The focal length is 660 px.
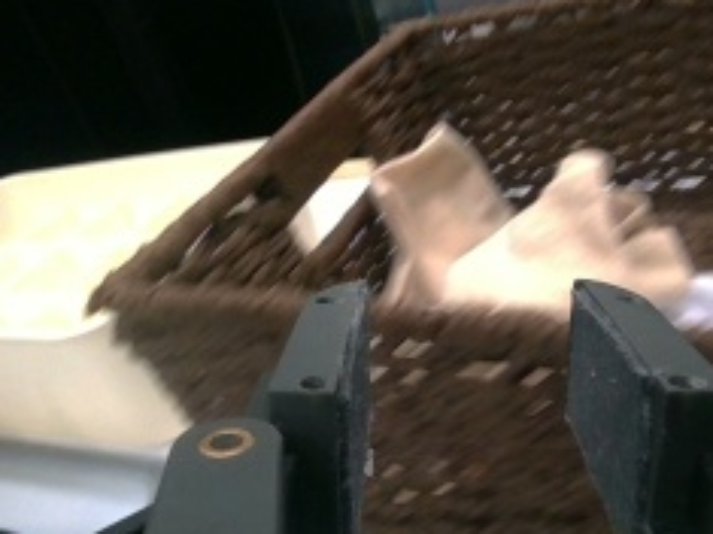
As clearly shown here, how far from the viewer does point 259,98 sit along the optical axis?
5.052 feet

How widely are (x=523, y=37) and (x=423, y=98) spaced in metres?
0.065

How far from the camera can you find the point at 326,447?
0.073 m

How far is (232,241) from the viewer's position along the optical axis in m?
0.237

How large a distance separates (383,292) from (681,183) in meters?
0.186

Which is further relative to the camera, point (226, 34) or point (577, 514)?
point (226, 34)

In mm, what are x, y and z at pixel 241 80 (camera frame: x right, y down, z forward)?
(-254, -419, 1535)

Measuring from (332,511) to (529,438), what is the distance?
0.285ft

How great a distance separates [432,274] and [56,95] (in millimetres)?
1303

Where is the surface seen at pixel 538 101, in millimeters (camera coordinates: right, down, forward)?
(102, -92, 365)

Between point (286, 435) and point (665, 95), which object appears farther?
point (665, 95)

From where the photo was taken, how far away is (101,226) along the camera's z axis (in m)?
0.517

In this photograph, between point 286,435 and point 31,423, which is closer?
point 286,435

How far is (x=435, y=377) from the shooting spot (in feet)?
0.488

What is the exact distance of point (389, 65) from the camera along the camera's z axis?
35.5 cm

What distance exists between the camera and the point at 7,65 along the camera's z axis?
1.321m

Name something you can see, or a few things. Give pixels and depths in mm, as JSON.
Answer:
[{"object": "basket wall", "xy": [459, 438], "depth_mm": 162}]

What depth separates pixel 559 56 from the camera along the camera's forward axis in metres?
0.346
